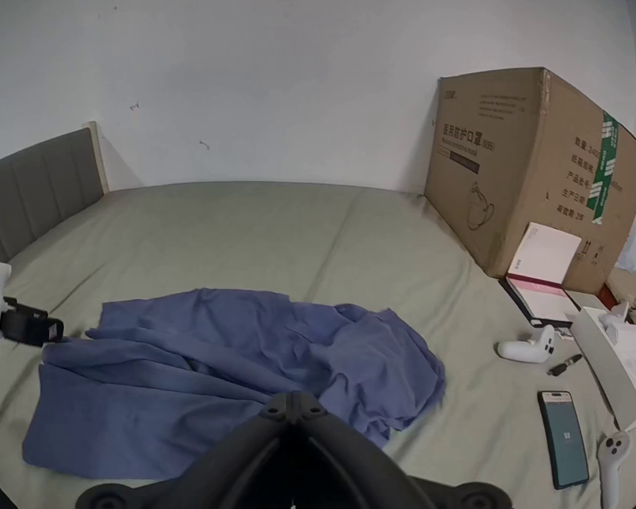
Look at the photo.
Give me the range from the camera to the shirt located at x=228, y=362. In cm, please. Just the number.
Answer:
29
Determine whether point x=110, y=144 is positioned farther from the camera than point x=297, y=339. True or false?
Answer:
True.
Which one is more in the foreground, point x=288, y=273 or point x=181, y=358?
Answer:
point x=181, y=358
